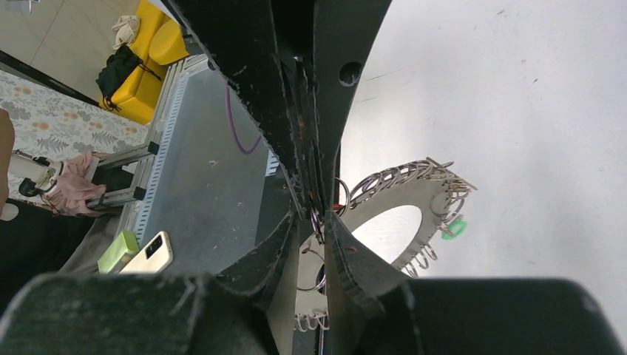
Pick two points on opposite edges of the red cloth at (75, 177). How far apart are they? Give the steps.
Actual size ≈ 16.5 cm
Opposite edges: (73, 215), (77, 156)
Apparent size = √((77 - 73)² + (215 - 156)²) = 59 px
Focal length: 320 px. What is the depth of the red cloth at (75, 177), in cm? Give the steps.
Depth = focal length × actual size / apparent size = 320 × 16.5 / 59 = 89.5 cm
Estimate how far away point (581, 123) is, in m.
0.35
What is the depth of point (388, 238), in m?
0.42
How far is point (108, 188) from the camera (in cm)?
86.5
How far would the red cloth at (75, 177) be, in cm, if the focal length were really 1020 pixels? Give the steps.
Depth = focal length × actual size / apparent size = 1020 × 16.5 / 59 = 285.3 cm
